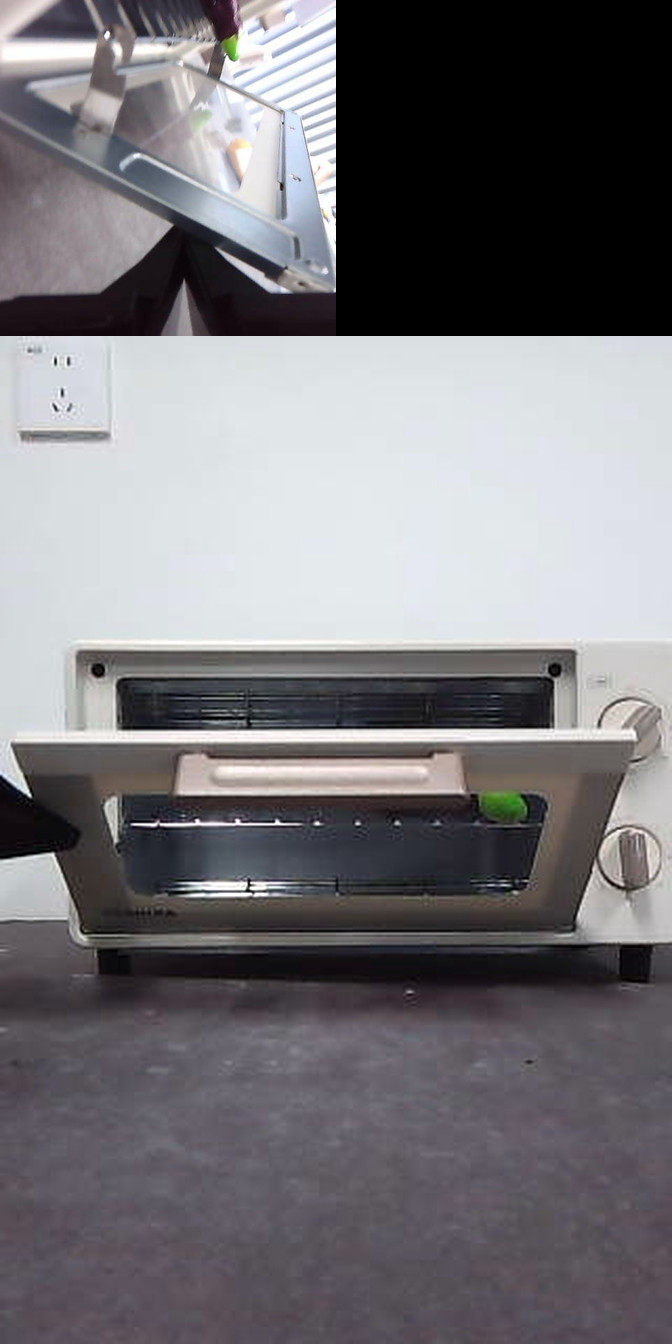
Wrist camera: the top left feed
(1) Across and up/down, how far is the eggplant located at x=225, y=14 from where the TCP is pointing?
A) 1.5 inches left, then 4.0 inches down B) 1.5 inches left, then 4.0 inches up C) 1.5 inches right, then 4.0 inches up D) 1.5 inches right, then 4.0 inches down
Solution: C) 1.5 inches right, then 4.0 inches up
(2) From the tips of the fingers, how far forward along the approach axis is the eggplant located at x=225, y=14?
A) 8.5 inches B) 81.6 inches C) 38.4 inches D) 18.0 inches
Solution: A) 8.5 inches
